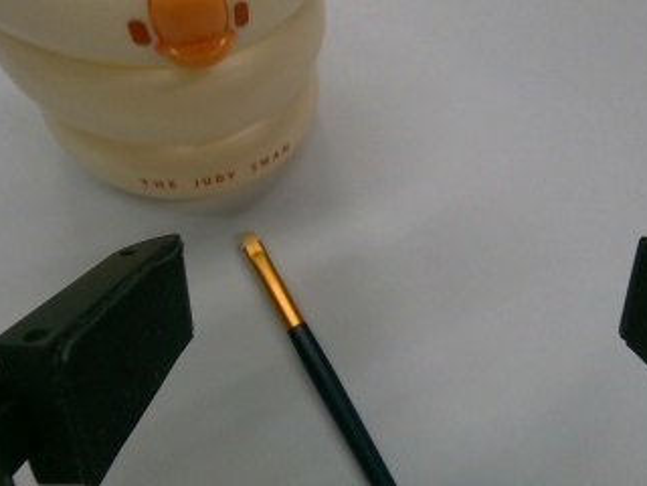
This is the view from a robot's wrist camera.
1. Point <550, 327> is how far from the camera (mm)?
About 161 millimeters.
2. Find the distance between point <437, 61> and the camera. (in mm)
I'd say 213 millimeters.
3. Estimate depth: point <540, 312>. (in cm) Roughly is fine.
About 16 centimeters from the camera.
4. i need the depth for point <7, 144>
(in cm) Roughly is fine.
18 centimeters or so.
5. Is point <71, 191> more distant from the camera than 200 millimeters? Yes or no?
no
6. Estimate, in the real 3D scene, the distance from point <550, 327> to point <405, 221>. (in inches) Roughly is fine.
It's about 3 inches.
